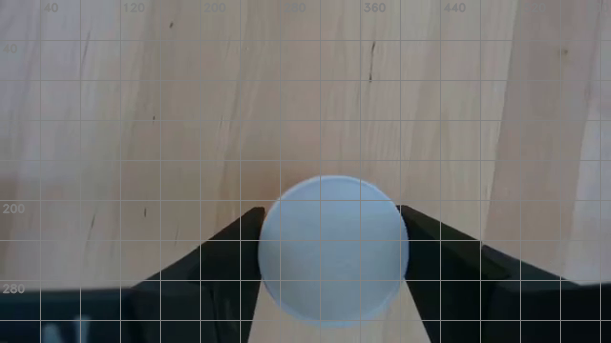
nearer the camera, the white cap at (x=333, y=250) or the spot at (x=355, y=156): The white cap at (x=333, y=250).
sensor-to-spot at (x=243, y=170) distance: 15.7 cm.
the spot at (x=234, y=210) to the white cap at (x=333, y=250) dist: 7.8 cm.
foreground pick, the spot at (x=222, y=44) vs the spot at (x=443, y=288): The spot at (x=443, y=288).
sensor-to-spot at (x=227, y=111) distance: 15.6 cm.
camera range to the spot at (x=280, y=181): 15.7 cm.
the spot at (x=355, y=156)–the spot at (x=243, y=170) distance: 5.7 cm.
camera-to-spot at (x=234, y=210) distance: 15.6 cm.
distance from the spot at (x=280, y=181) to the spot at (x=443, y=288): 9.4 cm.
